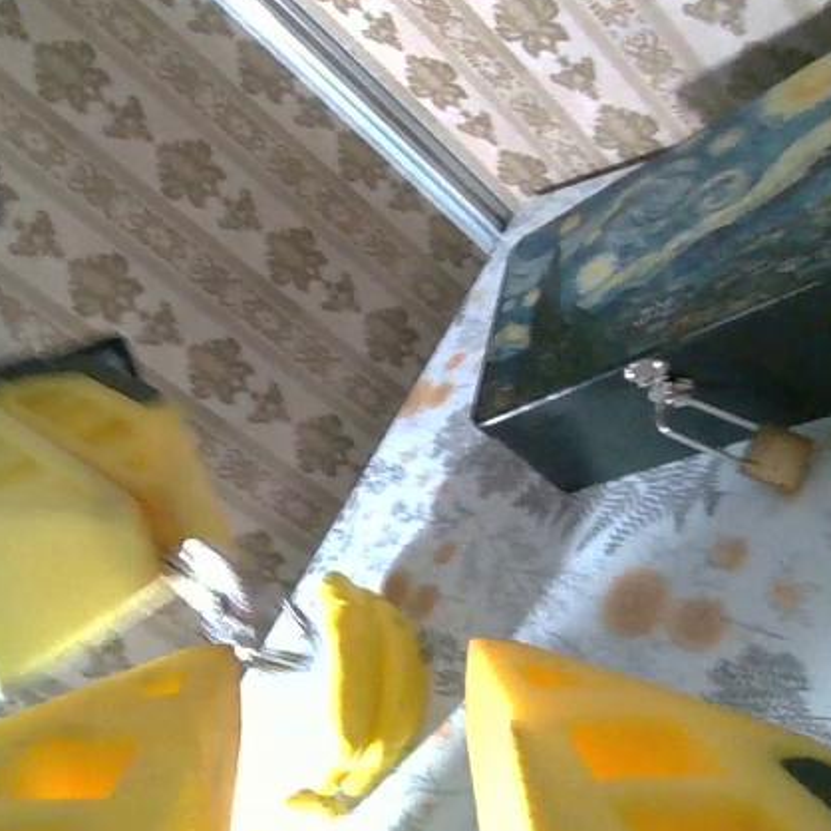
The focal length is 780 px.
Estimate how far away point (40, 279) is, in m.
0.700
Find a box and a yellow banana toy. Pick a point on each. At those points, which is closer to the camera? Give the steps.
Box: pixel (750, 261), depth ≈ 37.4 cm
Yellow banana toy: pixel (380, 678), depth ≈ 48.4 cm
Compare the depths: 37.4 < 48.4
Closer: box
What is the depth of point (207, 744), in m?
0.079
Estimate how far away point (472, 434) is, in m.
0.640
